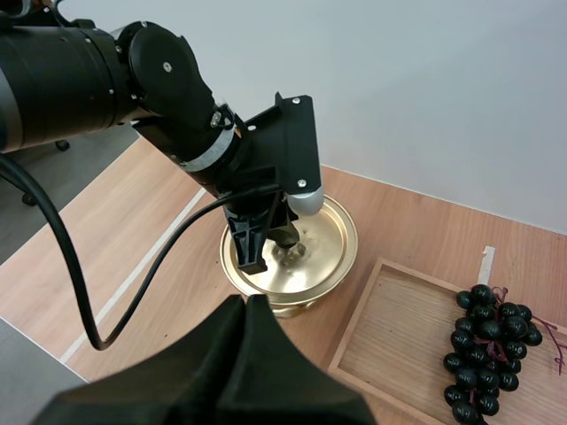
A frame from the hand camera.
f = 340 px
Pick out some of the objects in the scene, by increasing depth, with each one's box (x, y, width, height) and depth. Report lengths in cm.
- black grape bunch: [444, 284, 98, 141]; 35.7 cm
- wooden tray: [329, 259, 238, 166]; 39.6 cm
- gold pot lid: [221, 197, 137, 108]; 41.3 cm

